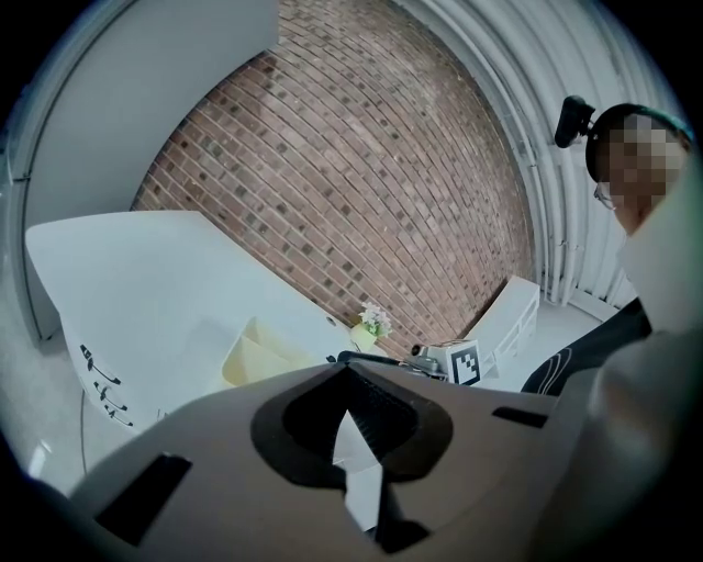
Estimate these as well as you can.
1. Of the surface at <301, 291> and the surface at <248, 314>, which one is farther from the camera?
Farther: the surface at <301, 291>
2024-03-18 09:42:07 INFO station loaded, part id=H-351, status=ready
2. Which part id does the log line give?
The log line gives the part id H-351.
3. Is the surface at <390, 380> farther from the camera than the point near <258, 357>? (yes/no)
no
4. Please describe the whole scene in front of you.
My gripper fills the lower part of a wide, round-edged view, with a white table and a pale yellow container beyond it on the left. A brick-patterned surface stretches across the middle, with a small pot of flowers near its lower edge. On the right is a person with a blurred-out face wearing headgear, next to white ridged panels.
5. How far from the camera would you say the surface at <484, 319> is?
It's 1080 mm away.
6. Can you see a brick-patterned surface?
Yes, a brick-patterned surface.
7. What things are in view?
White table, pale yellow container, small potted flowers, black-and-white square marker, brick-patterned surface, person with headgear, gripper
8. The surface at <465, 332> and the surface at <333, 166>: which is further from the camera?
That's the surface at <465, 332>.
